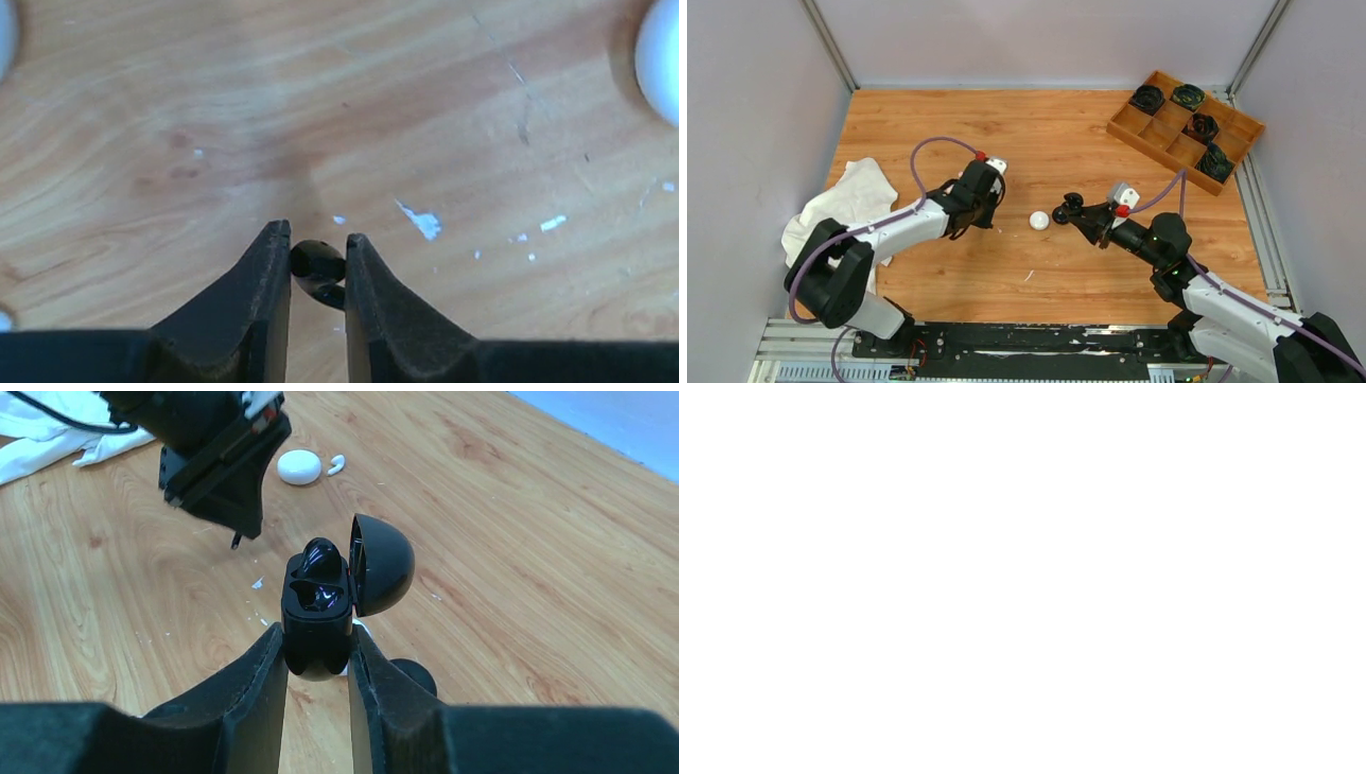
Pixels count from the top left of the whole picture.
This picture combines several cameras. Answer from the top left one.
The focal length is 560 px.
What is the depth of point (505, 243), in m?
0.185
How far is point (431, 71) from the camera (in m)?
0.173
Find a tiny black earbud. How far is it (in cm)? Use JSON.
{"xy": [318, 266], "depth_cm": 15.3}
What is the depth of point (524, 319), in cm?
19.1
